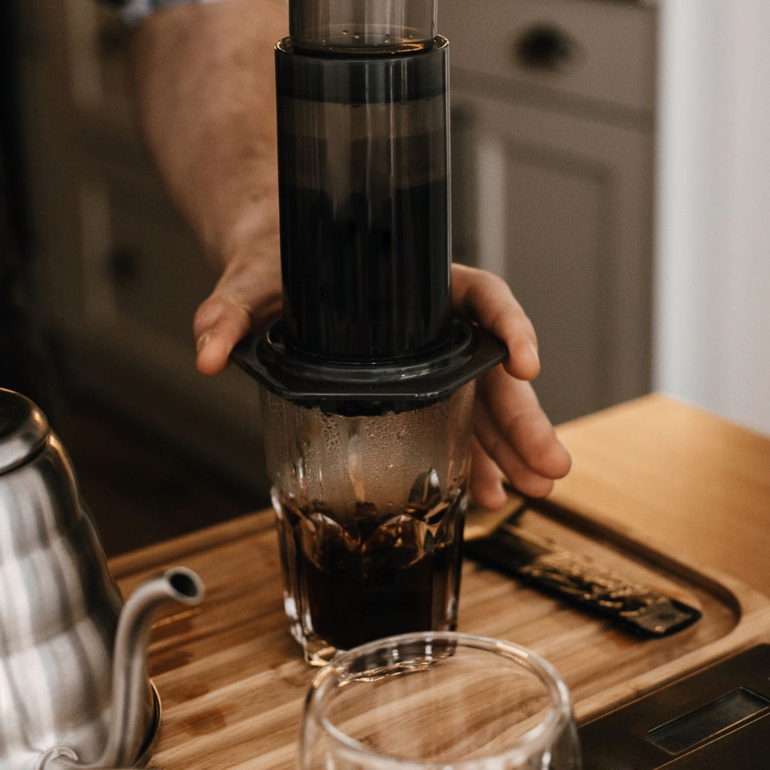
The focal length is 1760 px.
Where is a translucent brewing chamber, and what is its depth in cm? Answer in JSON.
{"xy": [363, 199], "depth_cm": 66.0}
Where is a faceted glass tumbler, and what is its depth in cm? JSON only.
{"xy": [369, 519], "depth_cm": 70.0}
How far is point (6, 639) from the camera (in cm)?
62.0
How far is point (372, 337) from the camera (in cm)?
67.0
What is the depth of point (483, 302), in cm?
74.4
